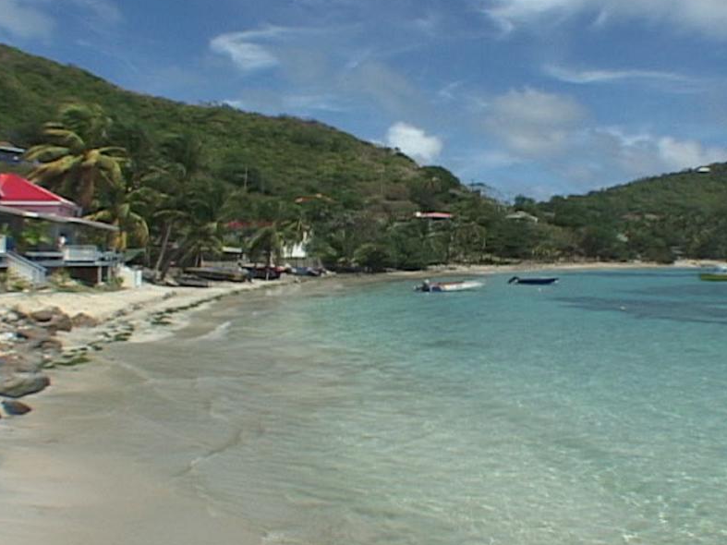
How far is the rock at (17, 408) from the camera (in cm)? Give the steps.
Opposite edges: (1, 407), (30, 407)
Physical size ~ 33.0 cm
Size in the image = 30 - 1 = 29 px
Focal length ~ 740 px
Depth = focal length * physical size / size in the image = 740 * 33.0 / 29 = 842.1 cm
